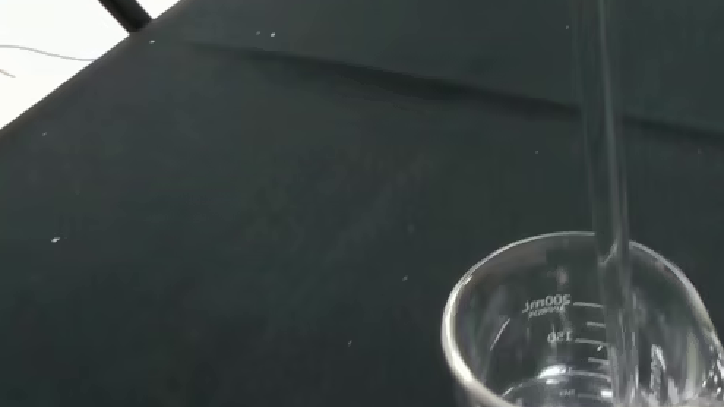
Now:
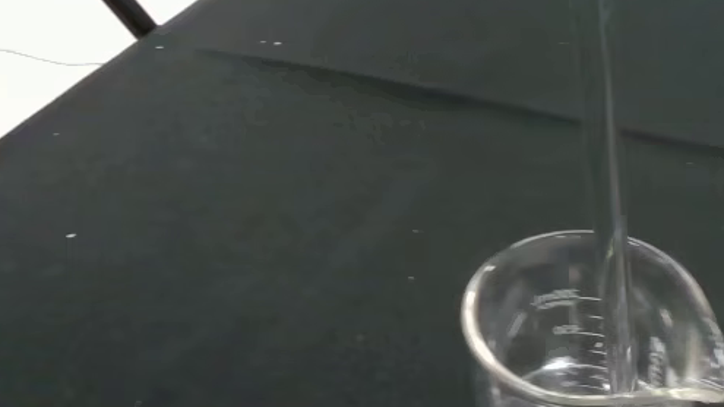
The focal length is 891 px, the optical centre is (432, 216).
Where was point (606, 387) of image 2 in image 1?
[606, 395]
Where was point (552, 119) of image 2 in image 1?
[553, 108]
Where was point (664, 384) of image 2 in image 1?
[665, 396]
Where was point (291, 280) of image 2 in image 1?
[280, 283]
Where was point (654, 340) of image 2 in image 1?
[655, 348]
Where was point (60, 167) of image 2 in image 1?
[47, 168]
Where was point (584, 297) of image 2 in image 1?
[579, 303]
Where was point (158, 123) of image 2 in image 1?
[148, 120]
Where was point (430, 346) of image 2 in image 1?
[423, 351]
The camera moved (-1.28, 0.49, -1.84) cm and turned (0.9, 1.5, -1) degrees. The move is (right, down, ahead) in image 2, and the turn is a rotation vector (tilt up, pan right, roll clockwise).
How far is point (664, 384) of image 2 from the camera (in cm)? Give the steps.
Match in image 1: (665, 396)
Lens distortion: small
Corrected for the turn = (665, 396) rotated by (-0.9, -1.5, 1) degrees = (638, 413)
Parallax in y = 413 - 384 = 29 px
Pixels from centre = 413 - 216 = 197 px
Depth = (focal length * move down - pixels from centre * move ahead) / parallax = (891 * 0.49 - 197 * (-1.84)) / 29 = (436.59 - (-362.48)) / 29 = 799.07 / 29 = 27.6 cm
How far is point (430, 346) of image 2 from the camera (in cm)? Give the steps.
Match in image 1: (423, 351)
Lens distortion: small
Corrected for the turn = (423, 351) rotated by (-0.9, -1.5, 1) degrees = (397, 365)
Parallax in x = 397 - 430 = -33 px
Pixels from centre = 397 - 432 = -35 px
Depth = (focal length * move right - pixels from centre * move ahead) / parallax = (891 * (-1.28) - (-35) * (-1.84)) / (-33) = (-1140.48 - 64.4) / (-33) = -1204.88 / (-33) = 36.5 cm
